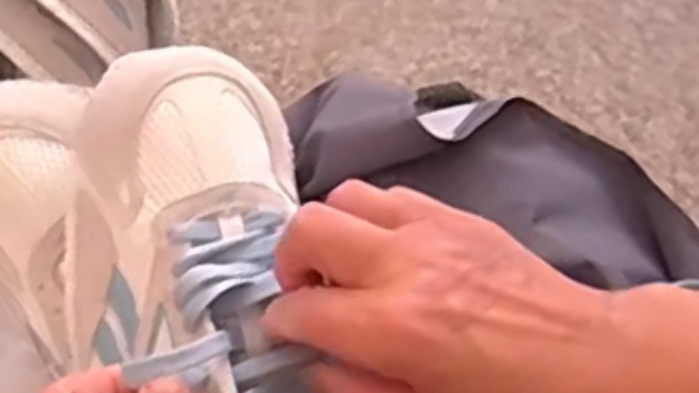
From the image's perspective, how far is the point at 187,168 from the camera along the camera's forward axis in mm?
414

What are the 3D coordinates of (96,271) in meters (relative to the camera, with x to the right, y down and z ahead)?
(-0.107, 0.032, 0.422)

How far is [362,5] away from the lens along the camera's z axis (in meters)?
1.00

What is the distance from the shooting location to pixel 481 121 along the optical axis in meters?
0.45

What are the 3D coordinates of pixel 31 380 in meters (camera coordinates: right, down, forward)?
(-0.156, 0.090, 0.489)

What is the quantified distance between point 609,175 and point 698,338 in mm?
141

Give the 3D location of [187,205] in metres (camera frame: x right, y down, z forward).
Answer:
(-0.066, 0.004, 0.410)

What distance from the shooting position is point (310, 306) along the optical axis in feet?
1.15

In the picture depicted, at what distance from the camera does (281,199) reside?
0.43 meters

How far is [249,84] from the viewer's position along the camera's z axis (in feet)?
1.45

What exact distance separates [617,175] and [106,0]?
0.27 m

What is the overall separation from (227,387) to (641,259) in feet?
0.62

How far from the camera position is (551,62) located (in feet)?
3.13

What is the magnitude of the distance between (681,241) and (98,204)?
25.3cm

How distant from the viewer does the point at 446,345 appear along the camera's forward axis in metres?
0.33

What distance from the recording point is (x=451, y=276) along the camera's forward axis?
13.34 inches
